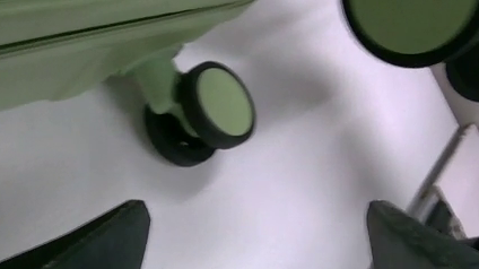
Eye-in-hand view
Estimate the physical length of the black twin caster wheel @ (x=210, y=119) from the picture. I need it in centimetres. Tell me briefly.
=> Approximately 7.2cm.
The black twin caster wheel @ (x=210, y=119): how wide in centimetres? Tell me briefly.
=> 4.8cm wide.
